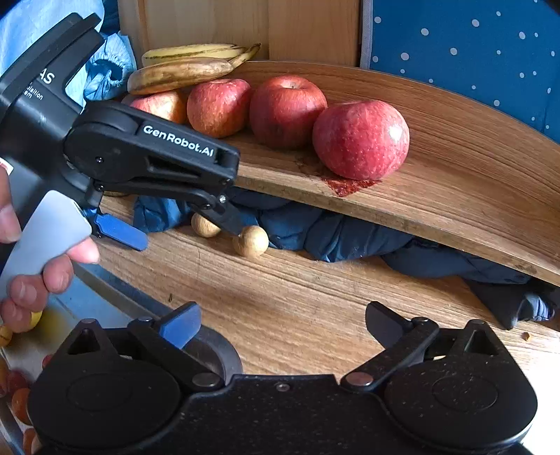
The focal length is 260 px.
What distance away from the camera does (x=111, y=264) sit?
220mm

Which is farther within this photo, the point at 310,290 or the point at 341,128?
the point at 310,290

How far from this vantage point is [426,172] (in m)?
0.194

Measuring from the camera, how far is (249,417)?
44mm

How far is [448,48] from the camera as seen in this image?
14.4cm

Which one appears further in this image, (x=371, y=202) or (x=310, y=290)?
(x=310, y=290)

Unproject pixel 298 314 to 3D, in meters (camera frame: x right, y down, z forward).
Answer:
(0.011, 0.055, 0.187)

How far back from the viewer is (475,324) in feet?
0.248

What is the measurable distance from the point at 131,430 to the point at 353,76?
0.264 metres

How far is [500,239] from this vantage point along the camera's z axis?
14.2cm

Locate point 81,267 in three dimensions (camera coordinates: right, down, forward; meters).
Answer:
(-0.196, 0.027, 0.197)

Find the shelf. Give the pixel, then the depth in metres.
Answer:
(455,196), 0.173 metres

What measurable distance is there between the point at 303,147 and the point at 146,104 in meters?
0.164

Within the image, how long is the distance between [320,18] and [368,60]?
0.205 feet

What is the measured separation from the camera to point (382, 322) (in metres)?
0.107

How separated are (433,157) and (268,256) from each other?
18.2 centimetres

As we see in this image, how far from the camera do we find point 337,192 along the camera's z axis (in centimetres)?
17.7

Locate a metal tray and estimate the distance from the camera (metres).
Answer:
[217,350], 0.152 metres

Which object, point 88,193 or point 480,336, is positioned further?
point 88,193
